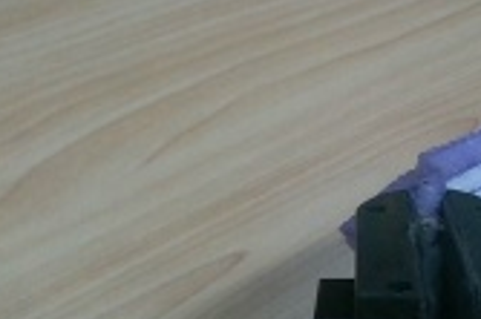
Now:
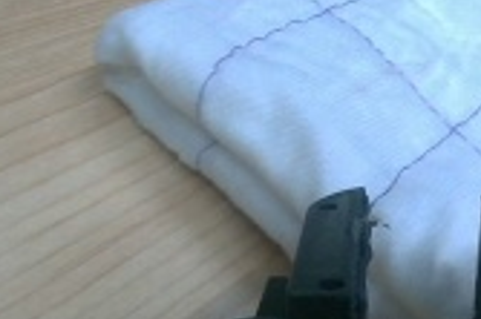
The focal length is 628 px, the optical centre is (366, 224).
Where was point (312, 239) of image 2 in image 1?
on the gripper
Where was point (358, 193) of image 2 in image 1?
on the gripper
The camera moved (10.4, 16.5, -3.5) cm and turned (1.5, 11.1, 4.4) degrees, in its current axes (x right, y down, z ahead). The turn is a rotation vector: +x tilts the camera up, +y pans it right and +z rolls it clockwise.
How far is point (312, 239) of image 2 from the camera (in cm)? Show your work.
Match in image 1: it moves with the camera, so can't triangulate
Estimated depth ≈ 8.6 cm
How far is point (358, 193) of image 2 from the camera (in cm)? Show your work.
Match in image 1: it moves with the camera, so can't triangulate
Estimated depth ≈ 10.1 cm
